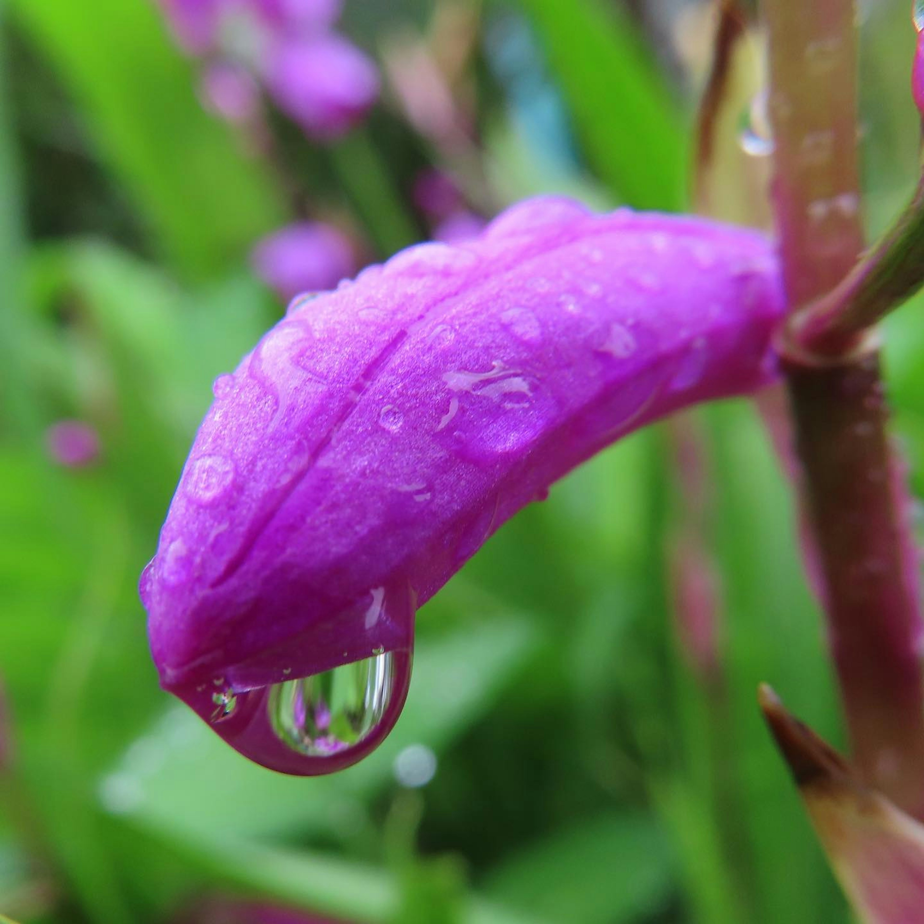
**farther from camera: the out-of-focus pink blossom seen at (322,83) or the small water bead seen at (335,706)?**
out-of-focus pink blossom

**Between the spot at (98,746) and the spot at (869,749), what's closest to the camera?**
spot at (869,749)

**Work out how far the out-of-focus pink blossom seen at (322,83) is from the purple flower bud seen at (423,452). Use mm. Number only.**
129

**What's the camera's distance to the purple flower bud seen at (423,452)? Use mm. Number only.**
33

